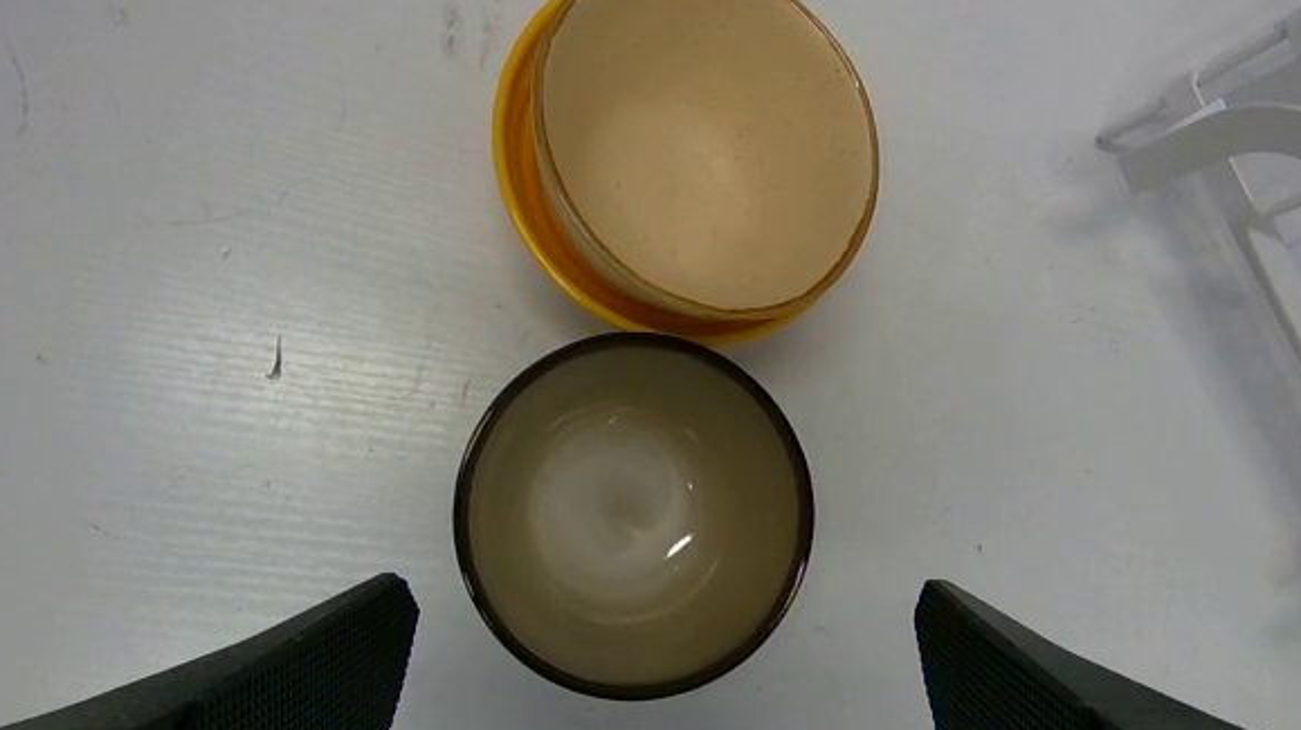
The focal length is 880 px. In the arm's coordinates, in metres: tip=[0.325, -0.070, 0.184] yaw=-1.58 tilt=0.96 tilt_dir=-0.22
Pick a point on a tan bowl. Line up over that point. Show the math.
Tan bowl: pixel (706, 138)
Spot straight below the gripper: (548, 560)
Offset right in the picture: about 0.052 m
Offset up in the picture: about 0.151 m
Picture right, in the arm's axes = (cos(yaw), sin(yaw)) = (cos(-1.58), sin(-1.58)) = (-0.009, -1.000)
Picture up, in the arm's axes = (-sin(yaw), cos(yaw)) = (1.000, -0.009)
Move = offset right * picture right + offset up * picture up = 0.052 * (-0.009, -1.000) + 0.151 * (1.000, -0.009) = (0.151, -0.053) m
New position = tip + move = (0.325, -0.070) + (0.151, -0.053) = (0.476, -0.123) m
Distance to move = sqrt(0.151^2 + (-0.053)^2) = 0.160 m
Already lined up (within 0.02 m)? 0.160 >= 0.02, so no
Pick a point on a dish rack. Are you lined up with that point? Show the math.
Dish rack: pixel (1295, 126)
Spot straight below the gripper: (548, 560)
Offset right in the picture: about 0.212 m
Offset up in the picture: about 0.137 m
Picture right, in the arm's axes = (cos(yaw), sin(yaw)) = (cos(-1.58), sin(-1.58)) = (-0.009, -1.000)
Picture up, in the arm's axes = (-sin(yaw), cos(yaw)) = (1.000, -0.009)
Move = offset right * picture right + offset up * picture up = 0.212 * (-0.009, -1.000) + 0.137 * (1.000, -0.009) = (0.135, -0.213) m
New position = tip + move = (0.325, -0.070) + (0.135, -0.213) = (0.460, -0.283) m
Distance to move = sqrt(0.135^2 + (-0.213)^2) = 0.252 m
Lined up (within 0.02 m)? 0.252 >= 0.02, so no
